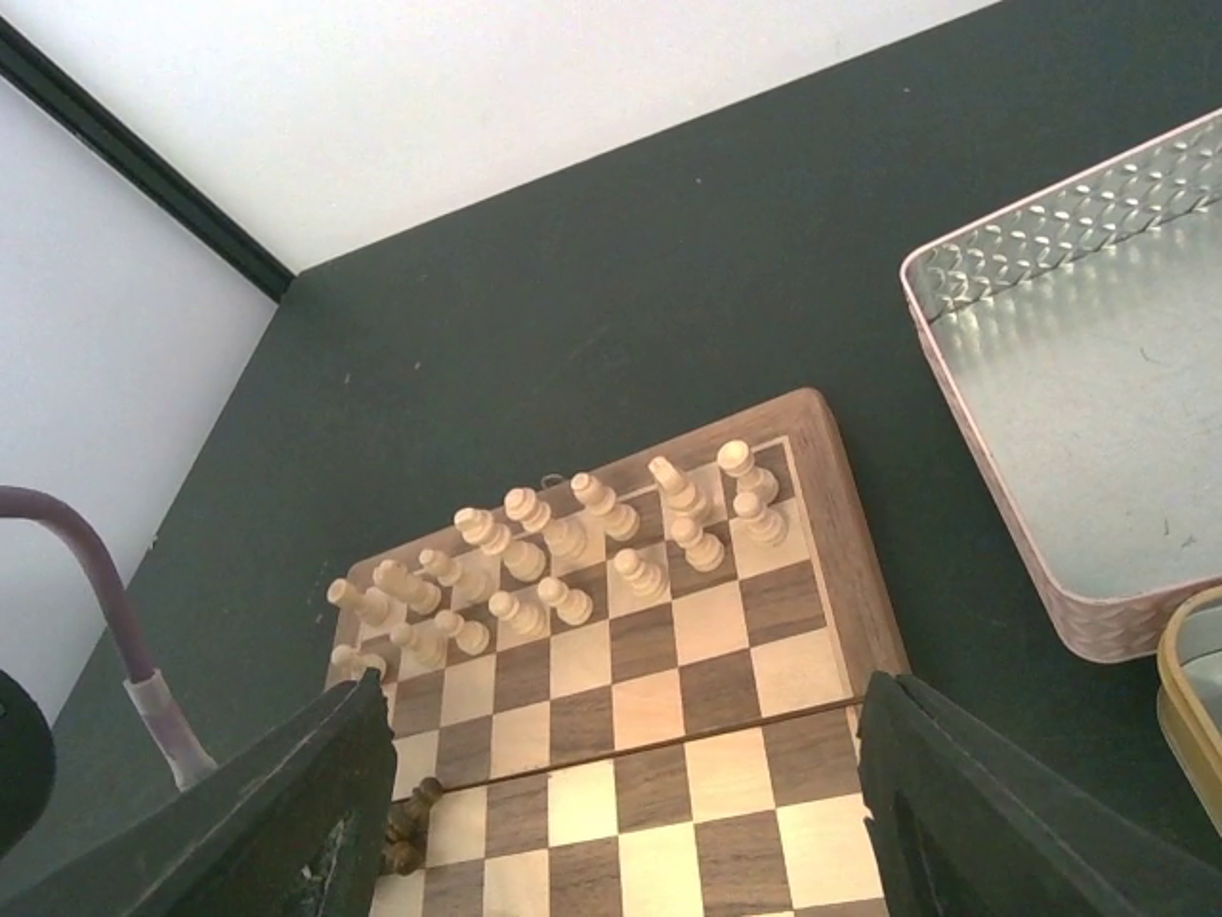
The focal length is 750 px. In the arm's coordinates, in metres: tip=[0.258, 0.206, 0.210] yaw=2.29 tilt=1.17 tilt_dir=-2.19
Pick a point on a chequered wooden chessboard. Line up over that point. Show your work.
Chequered wooden chessboard: at (736, 822)
Spot straight below the gripper: (931, 910)
Offset right in the image: about -0.054 m
Offset up in the image: about 0.026 m
Image right, in the arm's axes = (cos(yaw), sin(yaw)) = (cos(2.29), sin(2.29)) = (-0.659, 0.752)
Image up, in the arm's axes = (-sin(yaw), cos(yaw)) = (-0.752, -0.659)
Move = offset right * image right + offset up * image up = -0.054 * (-0.659, 0.752) + 0.026 * (-0.752, -0.659) = (0.016, -0.058) m
Goal = tip + move = (0.258, 0.206) + (0.016, -0.058) = (0.274, 0.148) m
Length of the move = sqrt(0.016^2 + (-0.058)^2) = 0.060 m
Already lined up (within 0.02 m)? 0.060 >= 0.02, so no
